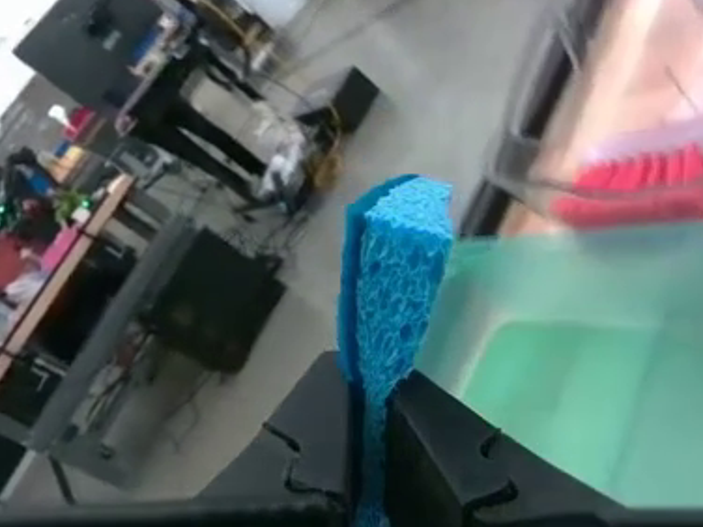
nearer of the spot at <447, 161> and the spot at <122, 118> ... the spot at <447, 161>
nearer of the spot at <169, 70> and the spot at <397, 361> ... the spot at <397, 361>
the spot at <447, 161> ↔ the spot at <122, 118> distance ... 1.8 m
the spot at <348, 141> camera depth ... 3.3 m
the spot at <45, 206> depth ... 2.9 m
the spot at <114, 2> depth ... 3.1 m
